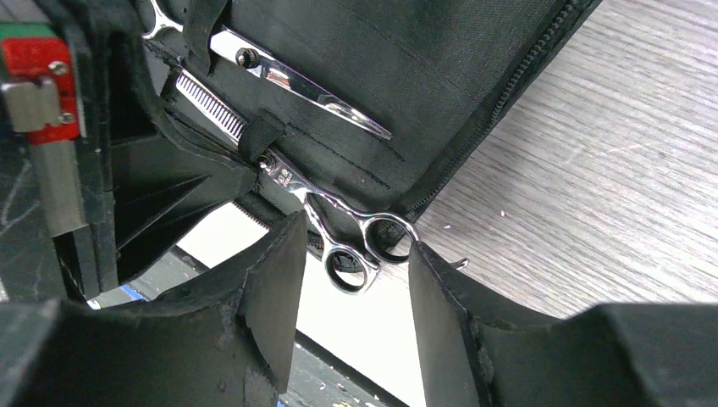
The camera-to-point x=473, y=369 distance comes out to 6 cm.
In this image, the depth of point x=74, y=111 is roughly 7 cm.
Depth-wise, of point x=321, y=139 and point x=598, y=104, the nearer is point x=598, y=104.
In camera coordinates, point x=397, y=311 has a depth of 19 cm.
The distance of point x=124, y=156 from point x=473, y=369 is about 11 cm.
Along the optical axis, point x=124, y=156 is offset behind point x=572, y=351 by 7 cm.
